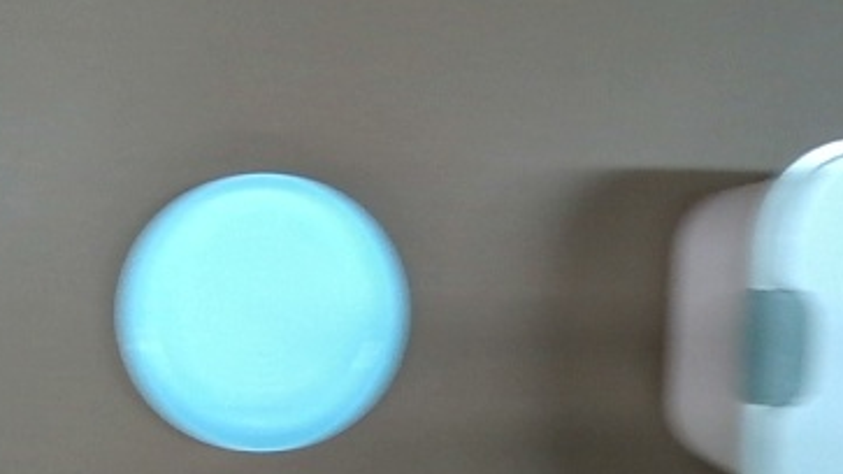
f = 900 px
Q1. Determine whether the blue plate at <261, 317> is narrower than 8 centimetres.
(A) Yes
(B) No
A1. B

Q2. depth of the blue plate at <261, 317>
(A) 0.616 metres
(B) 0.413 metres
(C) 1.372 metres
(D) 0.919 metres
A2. A

